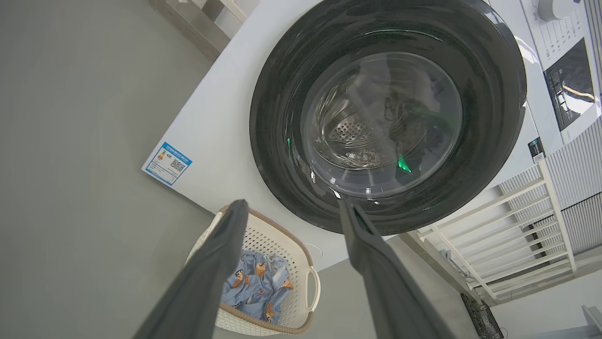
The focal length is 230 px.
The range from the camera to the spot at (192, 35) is 0.939 m.
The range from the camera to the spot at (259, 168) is 0.448 m.
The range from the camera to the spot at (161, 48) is 0.834 m.
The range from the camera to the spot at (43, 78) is 0.468 m.
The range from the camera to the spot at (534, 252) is 1.805 m.
